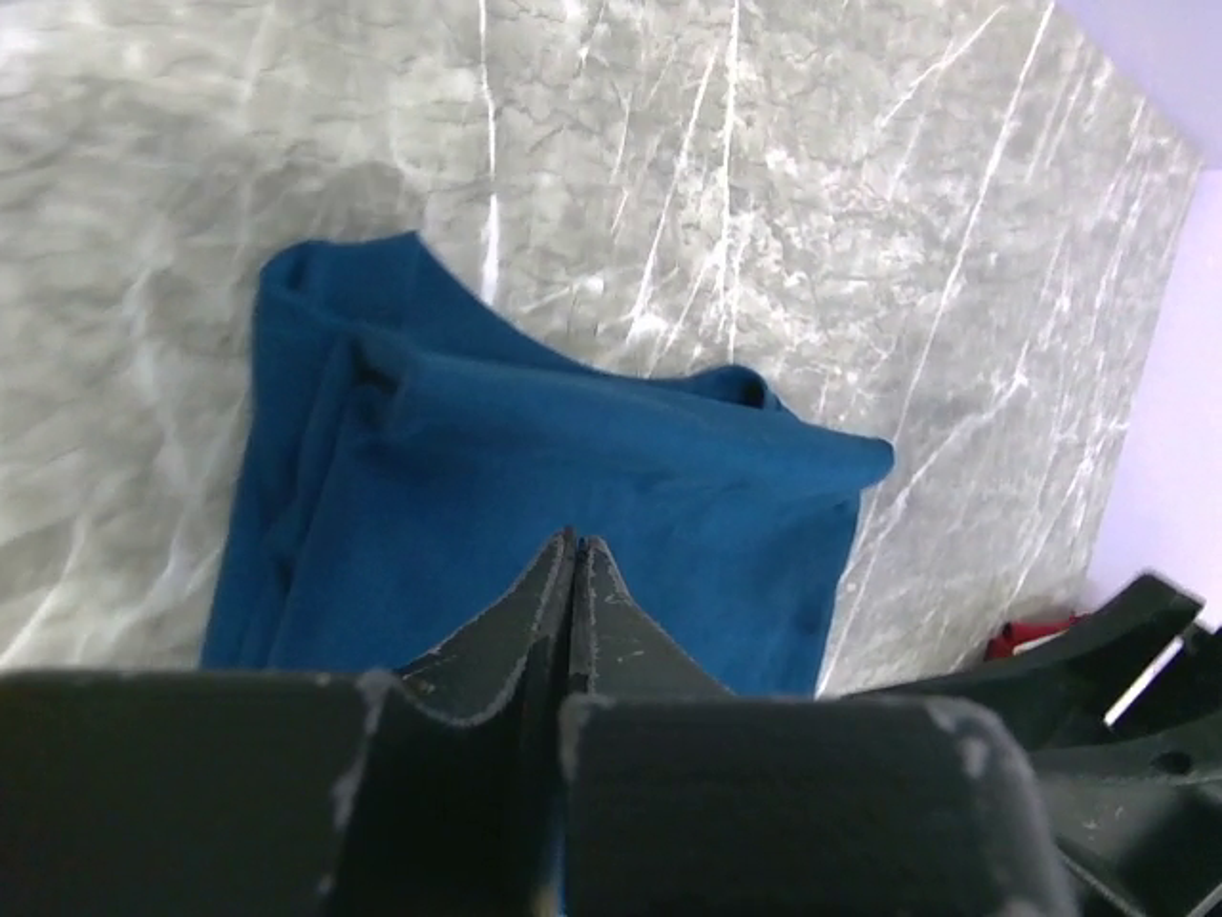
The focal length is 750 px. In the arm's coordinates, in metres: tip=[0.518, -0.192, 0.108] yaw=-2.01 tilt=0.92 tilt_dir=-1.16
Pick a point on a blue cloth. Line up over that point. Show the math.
Blue cloth: at (422, 447)
Spot straight below the gripper: (418, 481)
Gap right in the image ≈ 0.001 m
Gap up in the image ≈ 0.009 m
Image right, in the arm's axes = (cos(yaw), sin(yaw)) = (cos(-2.01), sin(-2.01)) = (-0.425, -0.905)
Image up, in the arm's axes = (-sin(yaw), cos(yaw)) = (0.905, -0.425)
Move = gap right * image right + gap up * image up = 0.001 * (-0.425, -0.905) + 0.009 * (0.905, -0.425) = (0.008, -0.005) m
Target = tip + move = (0.518, -0.192) + (0.008, -0.005) = (0.526, -0.197) m
Length of the move = sqrt(0.008^2 + (-0.005)^2) = 0.009 m
Lined up before the move (within 0.02 m)? 0.009 < 0.02, so yes
